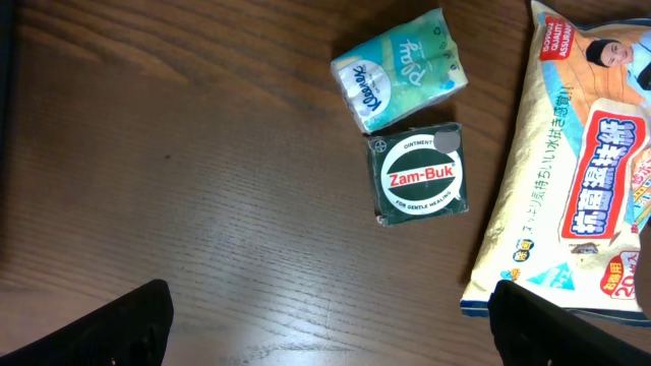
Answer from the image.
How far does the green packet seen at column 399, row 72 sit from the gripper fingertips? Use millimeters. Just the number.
155
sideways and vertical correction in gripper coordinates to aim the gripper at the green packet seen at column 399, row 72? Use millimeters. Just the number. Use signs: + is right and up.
[44, 44]
